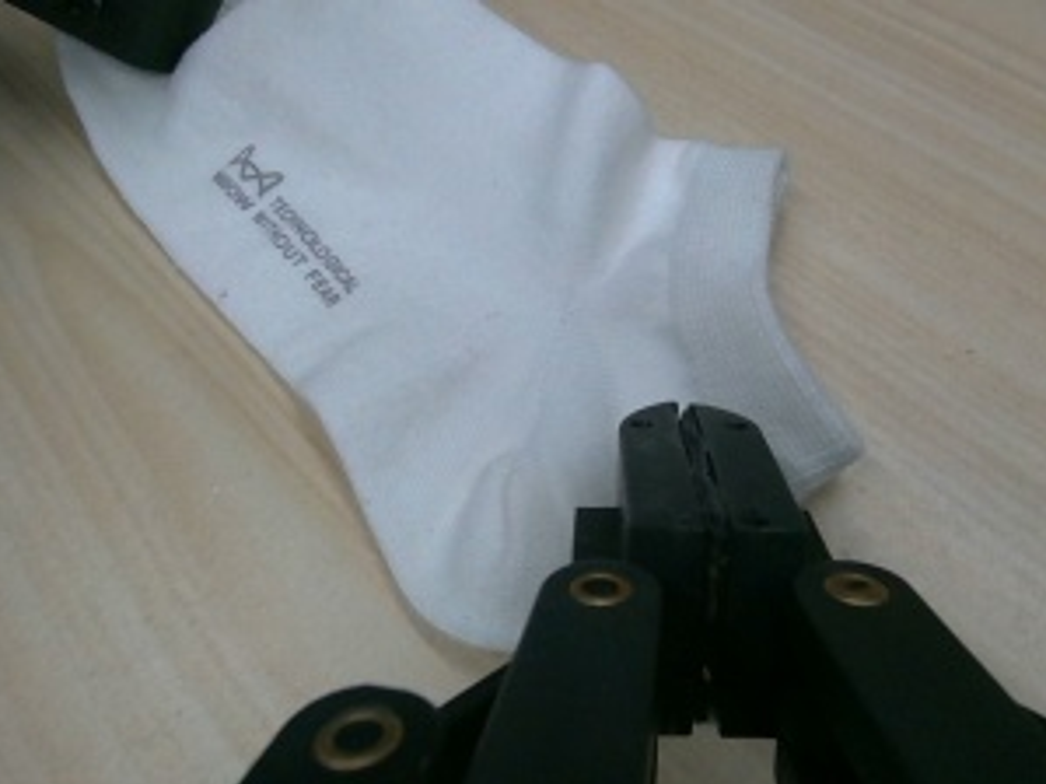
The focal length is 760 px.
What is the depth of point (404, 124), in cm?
14.2
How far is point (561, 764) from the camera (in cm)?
5.0
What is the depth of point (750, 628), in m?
0.07
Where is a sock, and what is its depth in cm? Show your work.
Pixel: (477, 257)
Edge pixels: (281, 377), (644, 121)
Apparent span = sqrt((644 - 281)^2 + (377 - 121)^2) = 444 px
True span ≈ 7.8 cm
Depth = focal length * true span / apparent span = 760 * 7.8 / 444 = 13.4 cm
